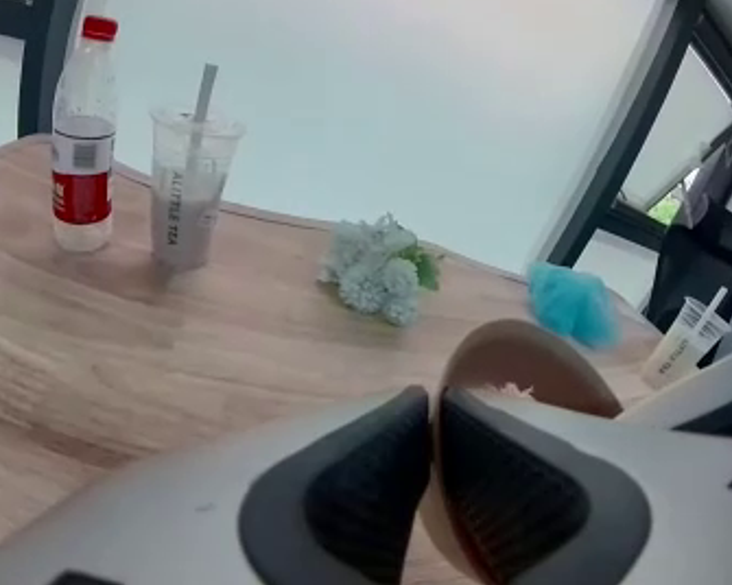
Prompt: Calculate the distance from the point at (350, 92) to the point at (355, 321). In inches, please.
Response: ~24.0 in

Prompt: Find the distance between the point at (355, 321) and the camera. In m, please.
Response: ~0.377 m

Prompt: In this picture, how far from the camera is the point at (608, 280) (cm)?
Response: ~125.6 cm

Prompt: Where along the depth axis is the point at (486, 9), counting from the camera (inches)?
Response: ~23.1 in

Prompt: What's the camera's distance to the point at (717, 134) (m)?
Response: ~0.957 m

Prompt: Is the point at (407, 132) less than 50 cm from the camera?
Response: no

